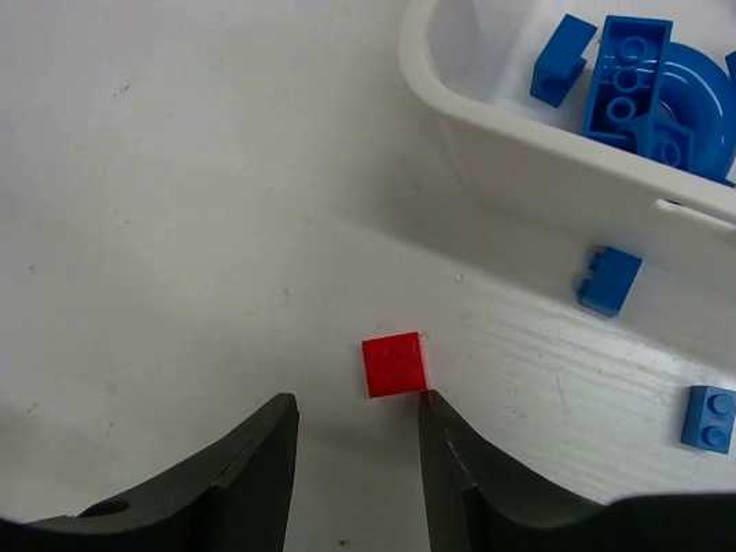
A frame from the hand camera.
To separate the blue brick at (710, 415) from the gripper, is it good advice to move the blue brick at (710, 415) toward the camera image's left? No
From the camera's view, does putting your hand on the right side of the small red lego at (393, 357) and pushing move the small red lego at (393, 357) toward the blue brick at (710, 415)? No
